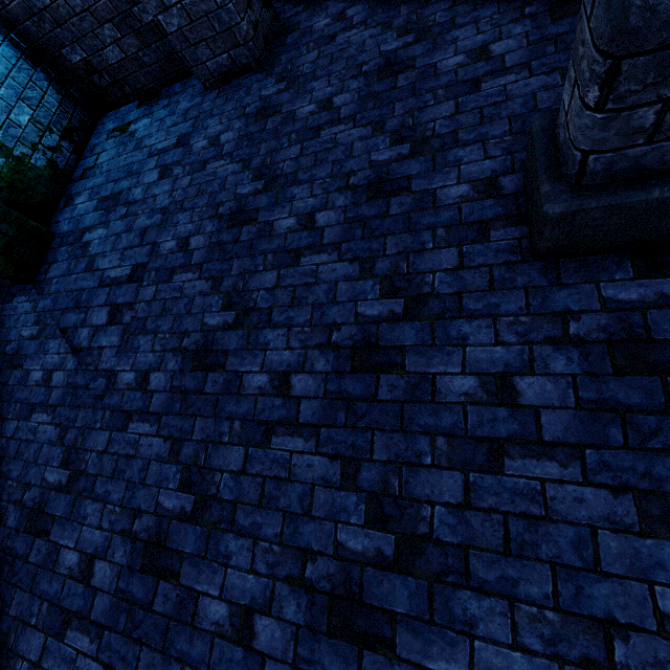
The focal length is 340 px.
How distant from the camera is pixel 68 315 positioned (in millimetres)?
4000

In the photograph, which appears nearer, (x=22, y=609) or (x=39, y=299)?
(x=22, y=609)

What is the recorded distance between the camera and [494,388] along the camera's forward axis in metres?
1.99

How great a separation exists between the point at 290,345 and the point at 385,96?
261 centimetres

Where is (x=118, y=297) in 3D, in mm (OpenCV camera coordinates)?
(-2419, -416, 3748)

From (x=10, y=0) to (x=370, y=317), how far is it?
6382 mm

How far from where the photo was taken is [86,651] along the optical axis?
2379mm

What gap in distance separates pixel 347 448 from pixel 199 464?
1.21 meters

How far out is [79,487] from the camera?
116 inches

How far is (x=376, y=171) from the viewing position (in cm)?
295

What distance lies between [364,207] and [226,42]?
125 inches

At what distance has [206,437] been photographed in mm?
2637

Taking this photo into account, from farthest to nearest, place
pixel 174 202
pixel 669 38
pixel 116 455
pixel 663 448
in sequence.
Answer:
1. pixel 174 202
2. pixel 116 455
3. pixel 663 448
4. pixel 669 38

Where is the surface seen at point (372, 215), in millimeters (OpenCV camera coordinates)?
(310, -999, 2793)

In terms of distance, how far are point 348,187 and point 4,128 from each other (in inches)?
202

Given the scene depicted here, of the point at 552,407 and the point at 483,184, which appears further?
the point at 483,184

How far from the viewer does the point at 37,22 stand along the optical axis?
14.9 ft

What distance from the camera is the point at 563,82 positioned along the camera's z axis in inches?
100

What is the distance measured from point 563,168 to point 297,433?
221 cm

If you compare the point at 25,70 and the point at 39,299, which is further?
the point at 25,70

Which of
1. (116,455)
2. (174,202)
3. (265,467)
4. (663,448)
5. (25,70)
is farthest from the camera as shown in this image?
(25,70)

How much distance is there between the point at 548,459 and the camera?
5.82 ft

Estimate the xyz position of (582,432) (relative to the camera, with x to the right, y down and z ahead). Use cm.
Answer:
(130, 51, 176)
